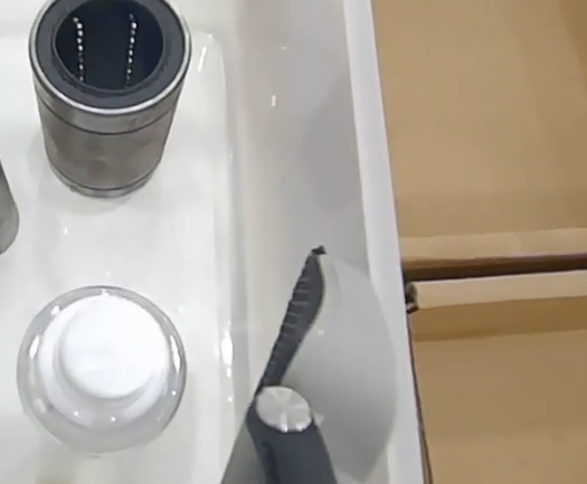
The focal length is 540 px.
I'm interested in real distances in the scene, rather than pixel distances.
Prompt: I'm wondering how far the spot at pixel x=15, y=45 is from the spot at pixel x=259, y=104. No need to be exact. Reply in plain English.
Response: approx 11 centimeters

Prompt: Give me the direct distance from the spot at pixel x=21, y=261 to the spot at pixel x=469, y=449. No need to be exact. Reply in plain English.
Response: That's roughly 20 centimeters.

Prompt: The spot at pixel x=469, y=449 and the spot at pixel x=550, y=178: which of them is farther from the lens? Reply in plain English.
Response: Looks like the spot at pixel x=550, y=178.

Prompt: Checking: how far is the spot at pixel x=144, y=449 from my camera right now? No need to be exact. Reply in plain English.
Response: It's 20 centimeters away.

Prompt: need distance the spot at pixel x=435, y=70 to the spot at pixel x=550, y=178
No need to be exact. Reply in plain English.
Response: Around 7 centimeters.

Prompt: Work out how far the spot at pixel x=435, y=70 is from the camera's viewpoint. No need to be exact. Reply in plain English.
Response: It's roughly 28 centimeters from the lens.

